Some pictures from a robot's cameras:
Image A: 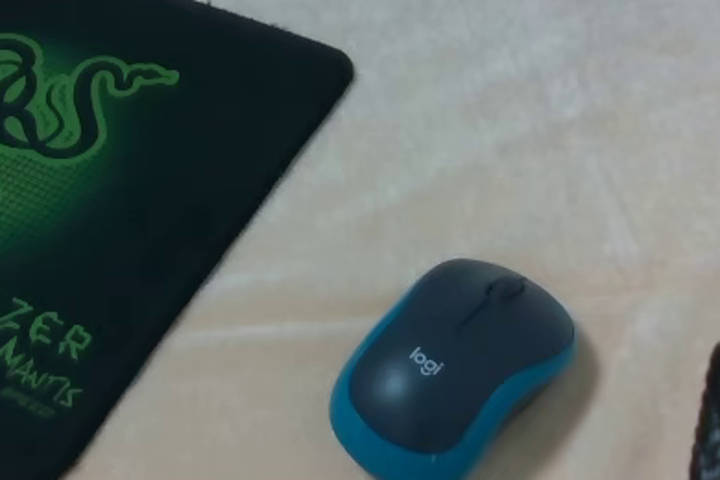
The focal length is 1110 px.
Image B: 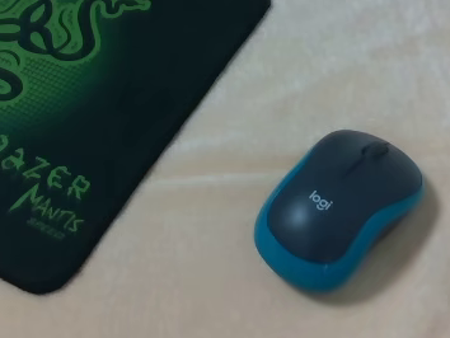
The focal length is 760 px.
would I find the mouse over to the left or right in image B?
right

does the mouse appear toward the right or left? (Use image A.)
right

